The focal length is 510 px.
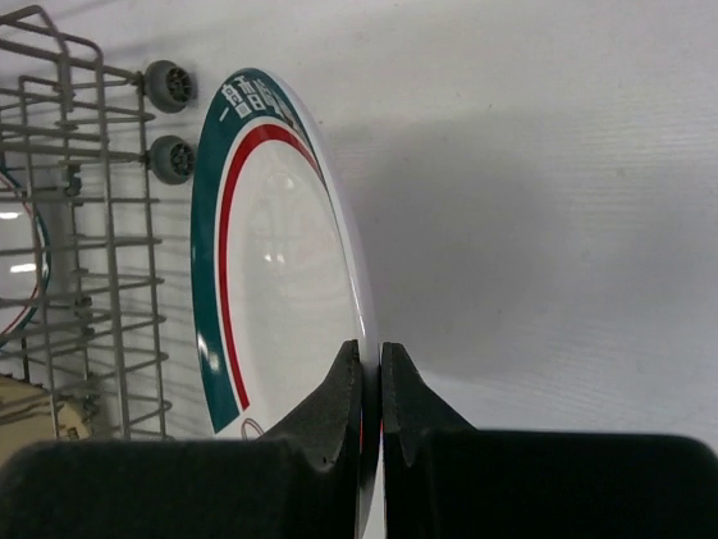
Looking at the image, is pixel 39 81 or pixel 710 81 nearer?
pixel 710 81

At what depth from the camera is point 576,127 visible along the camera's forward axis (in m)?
0.243

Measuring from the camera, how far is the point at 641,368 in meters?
0.241

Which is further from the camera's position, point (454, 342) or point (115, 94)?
point (115, 94)

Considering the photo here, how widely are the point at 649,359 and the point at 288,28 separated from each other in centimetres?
28.5

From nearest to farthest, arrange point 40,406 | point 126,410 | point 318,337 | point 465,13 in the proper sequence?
point 318,337 → point 465,13 → point 126,410 → point 40,406

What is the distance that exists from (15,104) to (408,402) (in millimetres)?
542

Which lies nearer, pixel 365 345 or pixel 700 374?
pixel 365 345

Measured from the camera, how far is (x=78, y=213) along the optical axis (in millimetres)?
467

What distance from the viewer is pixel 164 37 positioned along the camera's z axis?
1.265ft

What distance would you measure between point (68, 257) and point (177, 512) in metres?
0.508

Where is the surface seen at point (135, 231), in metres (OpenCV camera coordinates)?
(-0.186, -0.032, 0.423)

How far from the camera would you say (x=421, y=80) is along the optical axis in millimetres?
281

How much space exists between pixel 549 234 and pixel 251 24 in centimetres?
24.0

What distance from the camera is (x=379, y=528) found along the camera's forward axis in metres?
0.338

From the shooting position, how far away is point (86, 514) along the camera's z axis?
3.2 cm

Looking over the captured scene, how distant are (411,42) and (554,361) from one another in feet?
0.630

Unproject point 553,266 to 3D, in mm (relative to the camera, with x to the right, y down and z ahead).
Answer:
(101, -1, 257)

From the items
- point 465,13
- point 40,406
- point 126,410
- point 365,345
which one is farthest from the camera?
point 40,406

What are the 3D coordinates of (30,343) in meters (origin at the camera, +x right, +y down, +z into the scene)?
(-0.327, 0.074, 0.507)

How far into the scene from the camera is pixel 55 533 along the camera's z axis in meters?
0.031

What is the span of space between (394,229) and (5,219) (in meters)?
0.360

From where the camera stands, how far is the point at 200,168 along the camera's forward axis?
0.256m
